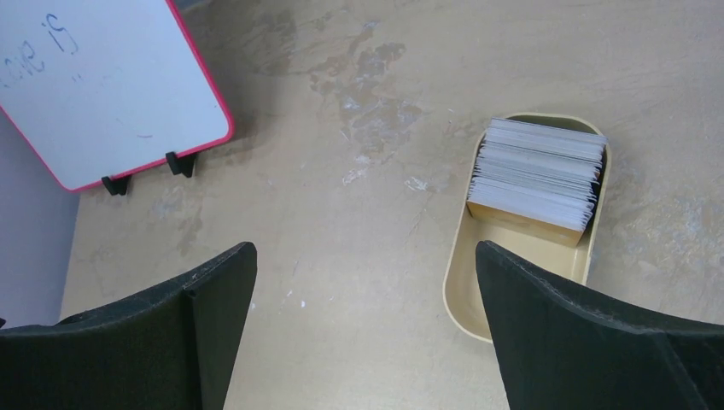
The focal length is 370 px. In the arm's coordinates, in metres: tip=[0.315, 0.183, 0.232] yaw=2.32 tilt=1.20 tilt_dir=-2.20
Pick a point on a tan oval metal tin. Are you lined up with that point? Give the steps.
Tan oval metal tin: pixel (457, 289)
Spot straight below the gripper: (466, 281)
Error right in the picture ≈ -0.007 m
Error up in the picture ≈ -0.008 m
Picture right, in the arm's axes = (cos(yaw), sin(yaw)) = (cos(2.32), sin(2.32)) = (-0.681, 0.732)
Picture up, in the arm's axes = (-sin(yaw), cos(yaw)) = (-0.732, -0.681)
Move = error right · picture right + error up · picture up = -0.007 · (-0.681, 0.732) + (-0.008) · (-0.732, -0.681) = (0.011, 0.000) m
New position = tip + move = (0.315, 0.183) + (0.011, 0.000) = (0.326, 0.183) m
Distance to move = √(0.011² + 0.000²) = 0.011 m
Lined up (within 0.02 m)? 0.011 < 0.02, so yes
